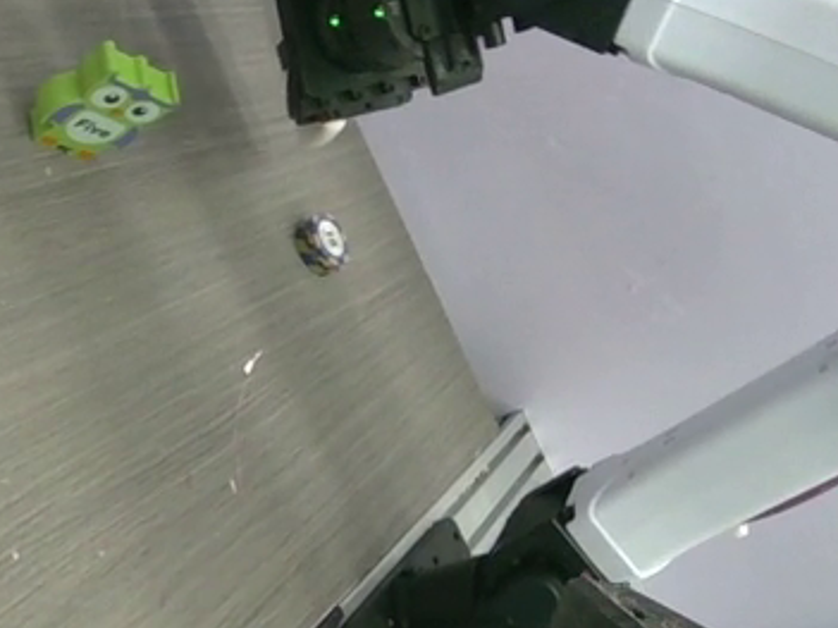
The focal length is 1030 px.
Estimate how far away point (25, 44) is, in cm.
55.5
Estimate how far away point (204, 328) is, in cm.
60.2
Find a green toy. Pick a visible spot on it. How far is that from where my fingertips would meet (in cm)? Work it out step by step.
Where the fingertips would meet: at (264, 586), depth ≈ 14.9 cm
Green toy: at (113, 96), depth ≈ 51.1 cm
Ahead = object depth − fingertip depth = 51.1 − 14.9 = 36.2 cm
Right of the fingertips ≈ -8.3 cm
Down from the fingertips ≈ -19.8 cm
Straight-line distance = √(ahead² + right² + down²) = √(36.2² + (-8.3)² + (-19.8)²) = 42.1 cm
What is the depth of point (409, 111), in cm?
85.6
